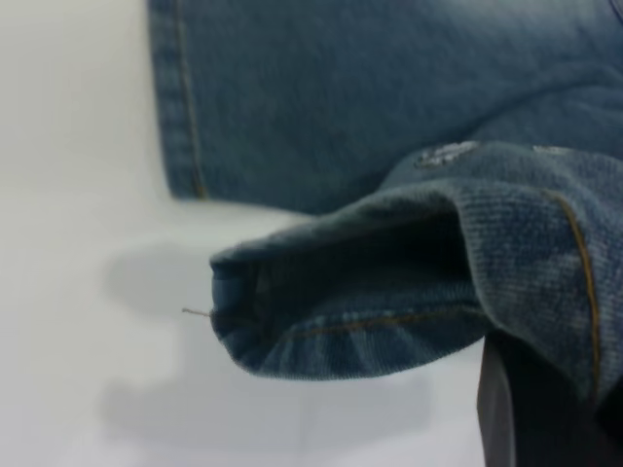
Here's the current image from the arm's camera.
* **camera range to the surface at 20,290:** 26.2 cm
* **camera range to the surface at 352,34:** 30.3 cm
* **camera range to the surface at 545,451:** 8.3 cm
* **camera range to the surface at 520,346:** 11.6 cm
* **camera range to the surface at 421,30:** 31.1 cm
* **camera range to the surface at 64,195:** 27.3 cm
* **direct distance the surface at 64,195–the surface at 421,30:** 19.4 cm
